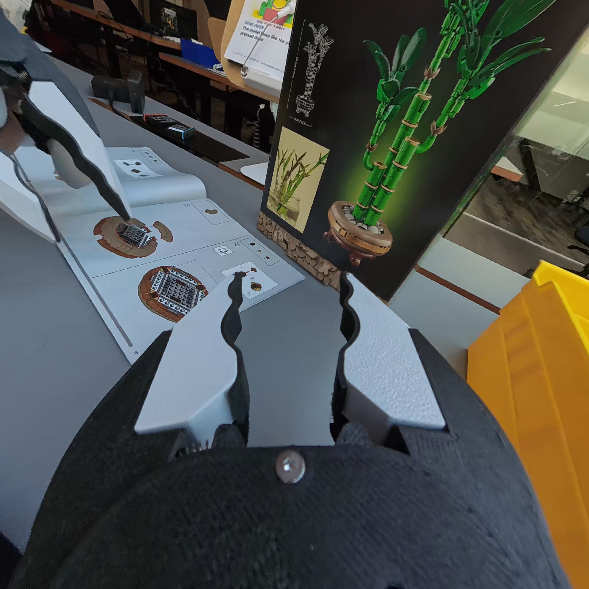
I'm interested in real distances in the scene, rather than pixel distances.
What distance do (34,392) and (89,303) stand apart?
0.069 meters

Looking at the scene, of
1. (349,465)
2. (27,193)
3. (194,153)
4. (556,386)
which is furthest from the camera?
(194,153)

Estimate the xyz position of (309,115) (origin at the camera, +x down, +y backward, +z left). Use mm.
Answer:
(-160, -221, -14)

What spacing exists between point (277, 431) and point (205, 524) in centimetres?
12.3

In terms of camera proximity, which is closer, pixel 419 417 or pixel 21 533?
pixel 419 417

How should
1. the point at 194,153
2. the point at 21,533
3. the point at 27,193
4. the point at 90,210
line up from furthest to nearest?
the point at 194,153, the point at 90,210, the point at 27,193, the point at 21,533

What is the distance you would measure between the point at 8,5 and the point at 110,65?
304.6 cm

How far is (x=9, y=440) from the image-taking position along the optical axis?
0.123 m

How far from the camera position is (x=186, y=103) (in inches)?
81.69

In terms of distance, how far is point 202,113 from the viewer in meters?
2.197

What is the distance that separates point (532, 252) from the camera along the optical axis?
2.874m

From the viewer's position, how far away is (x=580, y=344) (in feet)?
0.416

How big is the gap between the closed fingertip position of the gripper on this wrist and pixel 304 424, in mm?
100

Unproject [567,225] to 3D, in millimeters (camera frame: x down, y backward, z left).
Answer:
(-1030, -3713, -4104)

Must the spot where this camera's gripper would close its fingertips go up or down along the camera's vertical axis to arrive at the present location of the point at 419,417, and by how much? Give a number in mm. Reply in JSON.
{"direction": "down", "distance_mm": 44}

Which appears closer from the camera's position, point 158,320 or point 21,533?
point 21,533

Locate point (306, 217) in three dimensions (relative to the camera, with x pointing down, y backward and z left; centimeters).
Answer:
(-8.1, -26.3, -1.3)

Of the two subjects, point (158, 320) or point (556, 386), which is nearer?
point (556, 386)

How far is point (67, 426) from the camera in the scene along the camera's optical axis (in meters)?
0.133

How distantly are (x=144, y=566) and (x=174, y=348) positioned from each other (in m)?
0.054

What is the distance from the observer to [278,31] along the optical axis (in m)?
0.326

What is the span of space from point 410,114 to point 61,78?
0.259 metres

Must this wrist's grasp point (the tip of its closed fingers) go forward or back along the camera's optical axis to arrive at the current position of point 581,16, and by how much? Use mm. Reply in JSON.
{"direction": "back", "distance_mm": 37}

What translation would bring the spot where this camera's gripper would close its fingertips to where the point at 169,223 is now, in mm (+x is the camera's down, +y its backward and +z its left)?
(-68, -130, 141)

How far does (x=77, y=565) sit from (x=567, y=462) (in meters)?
0.165

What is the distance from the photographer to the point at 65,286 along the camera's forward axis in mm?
194

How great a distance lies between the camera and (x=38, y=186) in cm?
25.9
